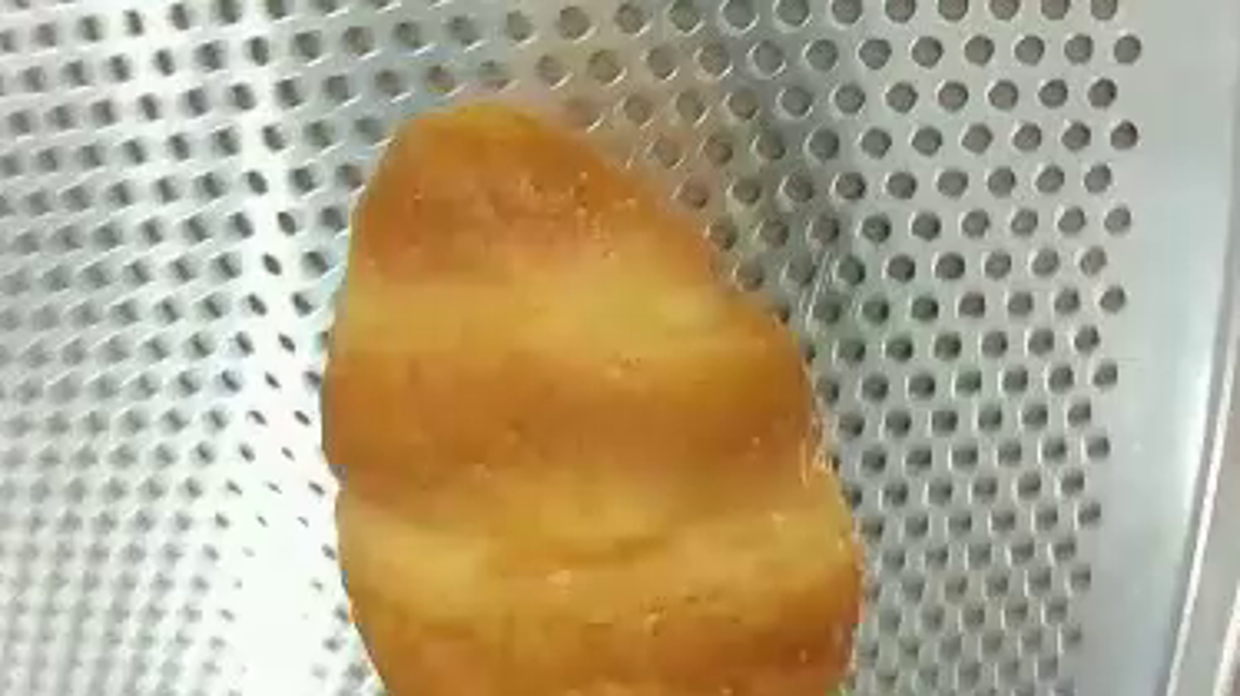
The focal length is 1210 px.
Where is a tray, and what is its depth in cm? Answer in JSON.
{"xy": [1046, 8], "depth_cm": 17.3}
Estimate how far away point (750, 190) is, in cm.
18.7
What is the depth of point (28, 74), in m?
0.182
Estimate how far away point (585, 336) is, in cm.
10.1
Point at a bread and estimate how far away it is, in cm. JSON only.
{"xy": [588, 472], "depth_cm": 9.9}
